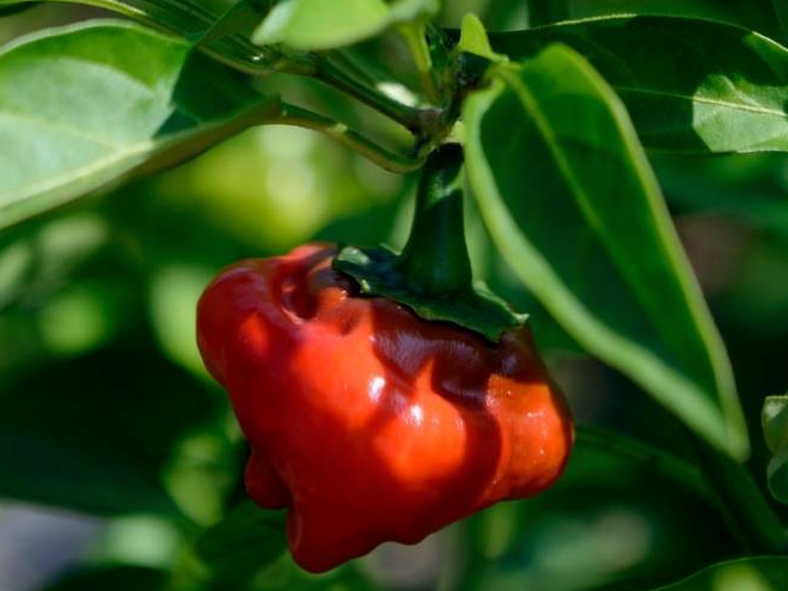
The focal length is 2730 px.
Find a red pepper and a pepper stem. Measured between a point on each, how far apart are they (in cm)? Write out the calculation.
Red pepper: at (372, 408), depth: about 35.7 cm
Pepper stem: at (438, 227), depth: about 37.8 cm
Difference in the image plane: about 2.3 cm
Depth difference = 37.8 - 35.7 = 2.1 cm
Distance = sqrt(difference in the image plane^2 + depth difference^2) = sqrt(2.3^2 + 2.1^2) = 3.1 cm
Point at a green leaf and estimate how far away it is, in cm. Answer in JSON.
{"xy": [25, 142], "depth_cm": 30.9}
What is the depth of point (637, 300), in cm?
29.2
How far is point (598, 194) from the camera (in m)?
0.301
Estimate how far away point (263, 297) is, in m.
0.371
